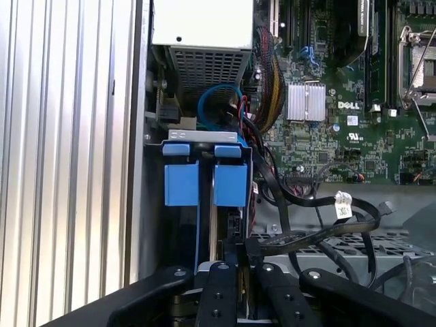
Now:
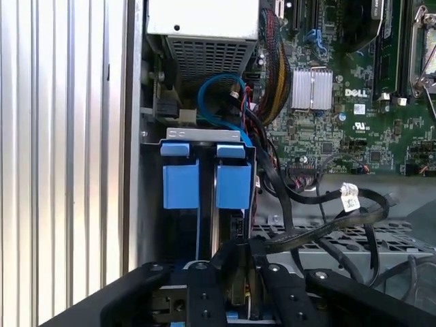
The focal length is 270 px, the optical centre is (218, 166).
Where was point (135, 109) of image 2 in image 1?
[139, 113]
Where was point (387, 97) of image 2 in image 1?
[378, 109]
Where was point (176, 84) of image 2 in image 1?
[177, 94]
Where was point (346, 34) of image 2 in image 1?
[336, 50]
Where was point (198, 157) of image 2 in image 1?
[198, 158]
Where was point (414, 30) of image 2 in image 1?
[400, 48]
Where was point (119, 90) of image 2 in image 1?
[123, 103]
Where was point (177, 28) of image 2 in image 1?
[179, 39]
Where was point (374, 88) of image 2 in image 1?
[365, 100]
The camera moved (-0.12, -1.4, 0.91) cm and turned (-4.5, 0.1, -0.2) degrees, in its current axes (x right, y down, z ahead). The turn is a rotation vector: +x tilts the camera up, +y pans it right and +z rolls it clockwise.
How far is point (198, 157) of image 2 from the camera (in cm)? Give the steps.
Match in image 1: (198, 158)
Lens distortion: small
With the camera's turn undone = (198, 158) rotated by (4.5, -0.1, 0.2) degrees = (197, 137)
Disparity in y = 137 − 157 = -20 px
Pixels from centre = 137 − 166 = -29 px
Depth = (focal length × move down − pixels from centre × move ahead) / disparity = (270 × (-1.4) − (-29) × 0.91) / (-20) = (-378 − (-26.39)) / (-20) = -351.61 / (-20) = 17.6 cm
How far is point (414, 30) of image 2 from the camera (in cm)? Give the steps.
Match in image 1: (400, 48)
Lens distortion: small
With the camera's turn undone = (400, 48) rotated by (4.5, -0.1, 0.2) degrees = (407, 23)
Disparity in x = 407 − 414 = -7 px, too small to triangulate
Estimated depth ≈ 30.0 cm
